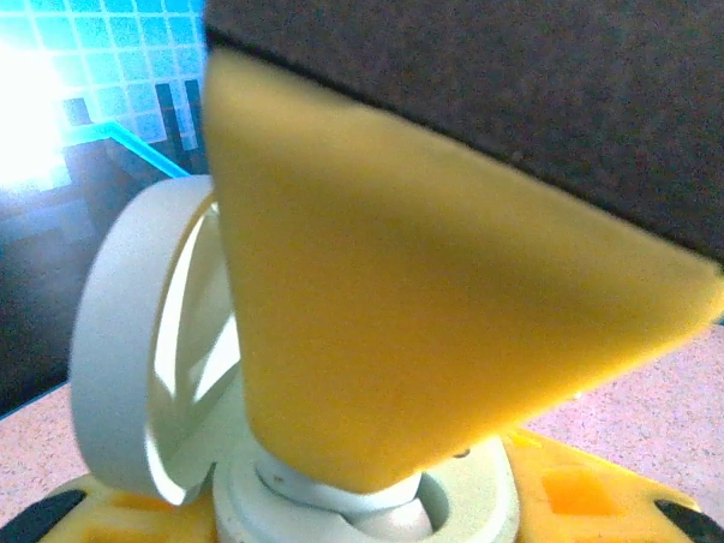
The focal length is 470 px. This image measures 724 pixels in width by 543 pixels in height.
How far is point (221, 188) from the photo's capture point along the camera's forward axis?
31 mm

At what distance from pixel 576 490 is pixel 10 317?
590mm

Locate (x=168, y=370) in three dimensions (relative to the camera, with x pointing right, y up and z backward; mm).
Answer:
(-25, -13, -60)

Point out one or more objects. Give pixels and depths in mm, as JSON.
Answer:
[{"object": "charging case", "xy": [372, 523], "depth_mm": 51}]

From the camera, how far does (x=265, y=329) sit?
0.037 m

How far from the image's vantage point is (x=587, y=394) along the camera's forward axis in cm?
46.4

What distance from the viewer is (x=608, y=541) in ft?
0.173

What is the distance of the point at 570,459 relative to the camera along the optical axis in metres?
0.068

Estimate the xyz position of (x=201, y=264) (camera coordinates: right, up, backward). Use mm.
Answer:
(-22, 1, -63)

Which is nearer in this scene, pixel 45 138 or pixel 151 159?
pixel 45 138

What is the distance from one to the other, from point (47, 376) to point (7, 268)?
0.137m

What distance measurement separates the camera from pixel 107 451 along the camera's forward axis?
0.043 m

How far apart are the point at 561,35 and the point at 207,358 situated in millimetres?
65

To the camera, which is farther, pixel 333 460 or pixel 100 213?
pixel 100 213

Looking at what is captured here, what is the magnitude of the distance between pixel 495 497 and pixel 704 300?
0.040 meters

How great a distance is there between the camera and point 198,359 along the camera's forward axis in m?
0.069

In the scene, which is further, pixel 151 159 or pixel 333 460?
pixel 151 159

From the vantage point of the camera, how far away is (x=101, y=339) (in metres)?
0.040
